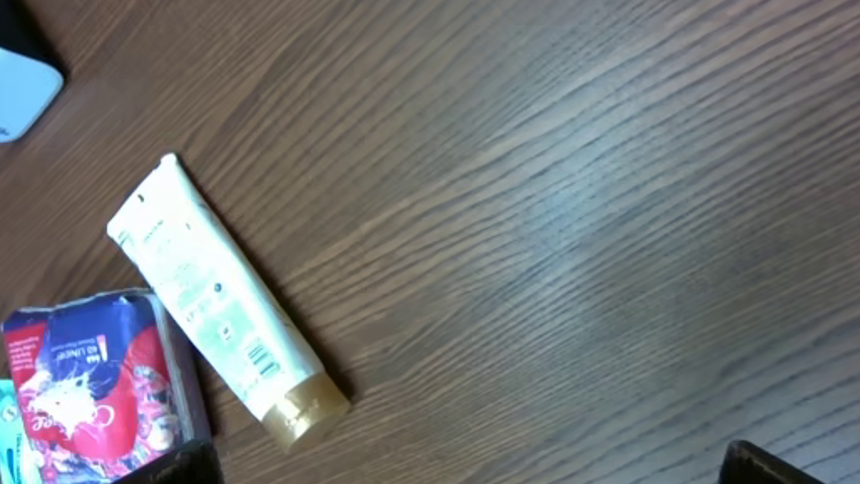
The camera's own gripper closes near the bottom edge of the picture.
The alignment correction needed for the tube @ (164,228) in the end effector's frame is 20.2cm left and 5.2cm down.
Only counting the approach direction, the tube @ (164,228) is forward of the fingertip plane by 26.4cm.
